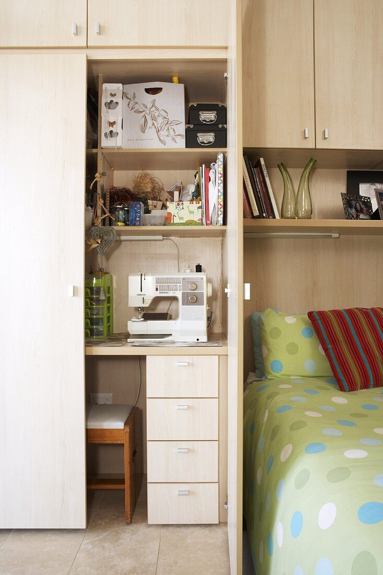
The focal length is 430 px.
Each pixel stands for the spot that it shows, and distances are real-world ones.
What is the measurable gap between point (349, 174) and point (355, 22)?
733mm

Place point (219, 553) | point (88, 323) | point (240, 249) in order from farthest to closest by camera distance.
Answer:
1. point (88, 323)
2. point (219, 553)
3. point (240, 249)

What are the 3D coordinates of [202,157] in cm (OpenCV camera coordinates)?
(6, -68, 221)

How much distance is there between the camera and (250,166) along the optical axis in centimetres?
213

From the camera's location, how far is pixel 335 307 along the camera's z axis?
7.87 ft

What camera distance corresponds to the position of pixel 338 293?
2396 millimetres

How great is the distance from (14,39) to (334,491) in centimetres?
215

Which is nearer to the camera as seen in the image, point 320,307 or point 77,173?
point 77,173

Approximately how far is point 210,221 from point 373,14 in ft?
4.15

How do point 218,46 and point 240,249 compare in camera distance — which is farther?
point 218,46

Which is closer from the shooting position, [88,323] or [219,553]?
[219,553]

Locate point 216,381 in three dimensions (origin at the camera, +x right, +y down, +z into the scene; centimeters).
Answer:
(11, 43, 194)

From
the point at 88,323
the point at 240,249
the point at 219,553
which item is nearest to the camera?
the point at 240,249

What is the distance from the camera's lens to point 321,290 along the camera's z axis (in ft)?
7.85

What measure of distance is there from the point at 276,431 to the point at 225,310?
0.87m

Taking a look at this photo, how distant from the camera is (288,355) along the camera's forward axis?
2008 mm

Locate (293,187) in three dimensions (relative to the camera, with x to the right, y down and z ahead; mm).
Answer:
(545, -532, 2273)

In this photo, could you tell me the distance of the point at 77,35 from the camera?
1907 mm

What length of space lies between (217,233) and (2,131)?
44.7 inches

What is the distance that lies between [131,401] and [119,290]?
0.64 m

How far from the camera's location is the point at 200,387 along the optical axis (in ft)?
6.36

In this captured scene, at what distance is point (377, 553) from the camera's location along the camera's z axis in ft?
2.63

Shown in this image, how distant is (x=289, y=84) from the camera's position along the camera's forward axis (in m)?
2.05
